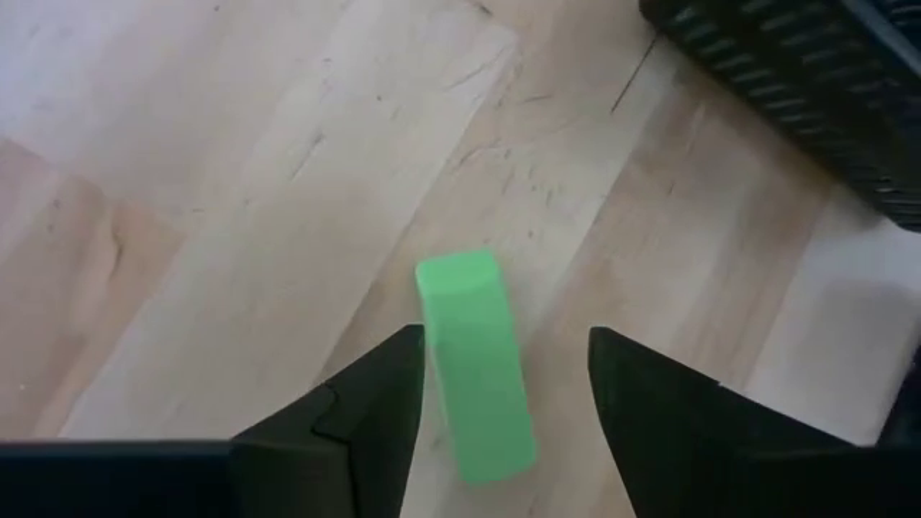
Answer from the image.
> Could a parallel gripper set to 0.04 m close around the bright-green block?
yep
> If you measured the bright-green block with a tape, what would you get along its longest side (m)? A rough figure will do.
It's 0.06 m long.
